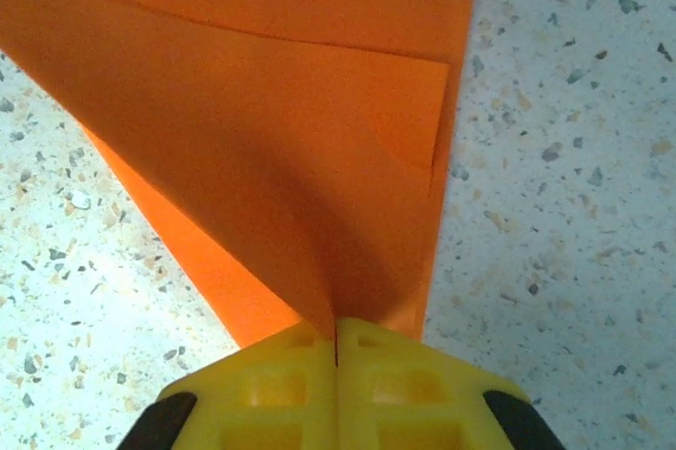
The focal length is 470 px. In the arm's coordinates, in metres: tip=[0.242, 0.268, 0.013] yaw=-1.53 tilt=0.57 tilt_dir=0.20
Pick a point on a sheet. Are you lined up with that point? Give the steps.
Sheet: pixel (259, 83)
Spot straight below the gripper: (340, 338)
Error right in the image ≈ -0.016 m
Error up in the image ≈ 0.054 m
Image right, in the arm's axes = (cos(yaw), sin(yaw)) = (cos(-1.53), sin(-1.53)) = (0.041, -0.999)
Image up, in the arm's axes = (-sin(yaw), cos(yaw)) = (0.999, 0.041)
Move = error right * image right + error up * image up = -0.016 * (0.041, -0.999) + 0.054 * (0.999, 0.041) = (0.053, 0.018) m
Target = tip + move = (0.242, 0.268) + (0.053, 0.018) = (0.295, 0.286) m
Distance to move = sqrt(0.053^2 + 0.018^2) = 0.056 m
Lined up (within 0.02 m)? 0.056 >= 0.02, so no
